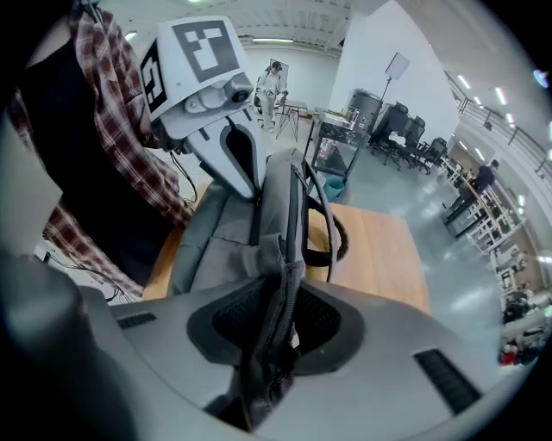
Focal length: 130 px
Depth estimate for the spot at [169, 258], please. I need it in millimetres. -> That's 343 millimetres.
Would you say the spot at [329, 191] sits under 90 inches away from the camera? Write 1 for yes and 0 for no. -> 1
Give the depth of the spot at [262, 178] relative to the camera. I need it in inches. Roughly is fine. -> Close to 7 inches.
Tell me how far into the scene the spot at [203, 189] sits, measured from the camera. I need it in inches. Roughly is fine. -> The spot at [203, 189] sits about 20 inches away.
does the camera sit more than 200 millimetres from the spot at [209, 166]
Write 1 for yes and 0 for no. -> 0
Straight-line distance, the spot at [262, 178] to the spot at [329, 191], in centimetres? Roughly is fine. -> 144 centimetres or so.
